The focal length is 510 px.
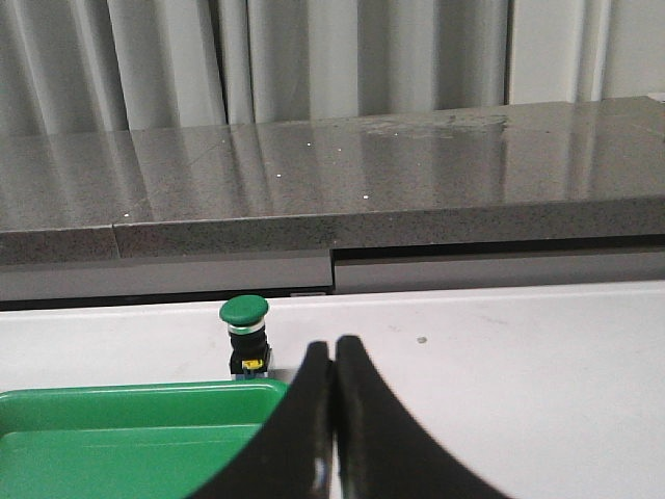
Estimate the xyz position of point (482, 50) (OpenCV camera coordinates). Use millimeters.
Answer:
(316, -385, 1063)

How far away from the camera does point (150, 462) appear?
0.365 m

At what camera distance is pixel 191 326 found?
53.1cm

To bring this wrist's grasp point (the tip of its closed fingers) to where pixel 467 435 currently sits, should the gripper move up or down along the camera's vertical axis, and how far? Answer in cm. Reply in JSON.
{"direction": "down", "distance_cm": 10.8}

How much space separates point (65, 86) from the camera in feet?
3.742

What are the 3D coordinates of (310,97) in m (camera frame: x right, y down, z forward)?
(-0.042, -0.314, 1.147)

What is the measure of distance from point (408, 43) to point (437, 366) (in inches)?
33.17

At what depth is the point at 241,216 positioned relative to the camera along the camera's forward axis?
54.0 centimetres

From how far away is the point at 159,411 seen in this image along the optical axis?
39.3 centimetres

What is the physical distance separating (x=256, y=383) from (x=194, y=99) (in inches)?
34.31

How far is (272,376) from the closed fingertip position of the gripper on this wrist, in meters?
0.331

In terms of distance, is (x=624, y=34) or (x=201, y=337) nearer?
(x=201, y=337)

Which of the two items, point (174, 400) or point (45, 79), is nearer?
point (174, 400)

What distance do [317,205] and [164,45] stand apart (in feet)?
2.432

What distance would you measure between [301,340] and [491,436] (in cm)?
19.5

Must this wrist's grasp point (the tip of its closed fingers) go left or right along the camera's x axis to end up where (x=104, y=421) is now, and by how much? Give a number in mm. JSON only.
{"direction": "left", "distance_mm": 175}

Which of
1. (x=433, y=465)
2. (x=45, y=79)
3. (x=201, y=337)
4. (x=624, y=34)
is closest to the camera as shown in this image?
(x=433, y=465)

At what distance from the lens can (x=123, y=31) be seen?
1.063 m

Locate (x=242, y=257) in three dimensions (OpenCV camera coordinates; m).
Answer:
(-0.094, 0.021, 0.554)

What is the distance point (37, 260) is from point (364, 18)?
791 mm

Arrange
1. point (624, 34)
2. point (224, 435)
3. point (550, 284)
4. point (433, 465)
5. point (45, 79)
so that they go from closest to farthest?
point (433, 465) → point (224, 435) → point (550, 284) → point (624, 34) → point (45, 79)

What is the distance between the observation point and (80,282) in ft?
1.900

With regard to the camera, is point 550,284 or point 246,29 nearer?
point 550,284

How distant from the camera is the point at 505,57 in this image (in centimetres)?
106.7

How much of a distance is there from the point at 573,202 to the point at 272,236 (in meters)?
0.303

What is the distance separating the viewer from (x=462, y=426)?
37.3 cm

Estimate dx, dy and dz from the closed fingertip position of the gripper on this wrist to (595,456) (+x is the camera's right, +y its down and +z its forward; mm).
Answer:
(173, 112, 223)
